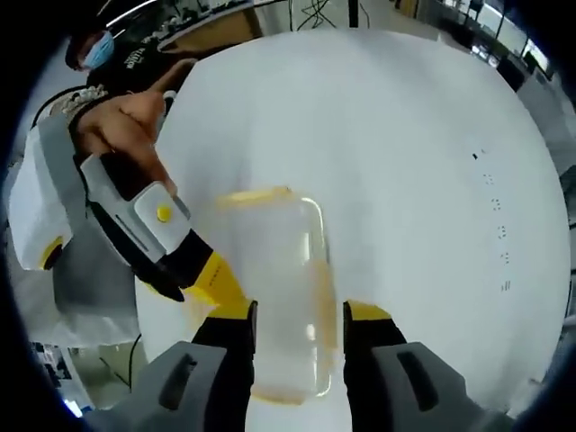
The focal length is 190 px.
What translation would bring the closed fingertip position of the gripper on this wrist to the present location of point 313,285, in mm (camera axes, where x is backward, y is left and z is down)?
(-65, -7, 14)

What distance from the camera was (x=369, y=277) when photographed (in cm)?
18.5

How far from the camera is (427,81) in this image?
0.240m

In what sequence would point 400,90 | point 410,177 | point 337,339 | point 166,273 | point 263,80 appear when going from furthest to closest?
point 263,80 > point 400,90 > point 410,177 > point 337,339 > point 166,273

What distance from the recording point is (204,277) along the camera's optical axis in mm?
92

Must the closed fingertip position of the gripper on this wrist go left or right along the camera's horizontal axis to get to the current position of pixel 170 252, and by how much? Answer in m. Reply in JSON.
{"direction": "left", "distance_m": 0.072}

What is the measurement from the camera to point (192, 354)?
4.6 centimetres

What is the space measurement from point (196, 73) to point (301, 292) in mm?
595

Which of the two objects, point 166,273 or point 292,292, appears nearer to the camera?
point 166,273

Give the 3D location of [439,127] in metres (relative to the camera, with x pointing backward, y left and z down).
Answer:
(-0.212, -0.228, -0.147)

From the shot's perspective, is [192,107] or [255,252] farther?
[192,107]

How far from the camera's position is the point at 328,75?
0.882ft

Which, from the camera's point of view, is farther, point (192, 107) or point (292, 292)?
point (192, 107)

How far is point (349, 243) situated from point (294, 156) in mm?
127

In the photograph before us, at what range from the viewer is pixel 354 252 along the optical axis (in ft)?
0.637

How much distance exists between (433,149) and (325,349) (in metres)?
0.293

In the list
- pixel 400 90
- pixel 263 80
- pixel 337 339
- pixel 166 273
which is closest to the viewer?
pixel 166 273

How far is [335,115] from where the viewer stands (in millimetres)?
241

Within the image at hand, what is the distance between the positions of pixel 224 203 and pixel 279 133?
122 millimetres

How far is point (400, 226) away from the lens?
0.629ft

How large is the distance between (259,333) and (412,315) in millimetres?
175

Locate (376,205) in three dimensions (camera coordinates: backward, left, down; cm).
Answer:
(-20.2, -9.1, -1.6)

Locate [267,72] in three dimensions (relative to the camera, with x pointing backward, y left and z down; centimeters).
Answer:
(-29.7, 5.7, -29.7)

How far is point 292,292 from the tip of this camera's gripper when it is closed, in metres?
0.072

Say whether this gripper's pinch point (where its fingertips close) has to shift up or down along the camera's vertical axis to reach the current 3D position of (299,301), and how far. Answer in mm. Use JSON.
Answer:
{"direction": "down", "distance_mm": 32}

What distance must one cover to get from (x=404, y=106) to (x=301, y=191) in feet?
0.735

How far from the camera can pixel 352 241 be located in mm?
198
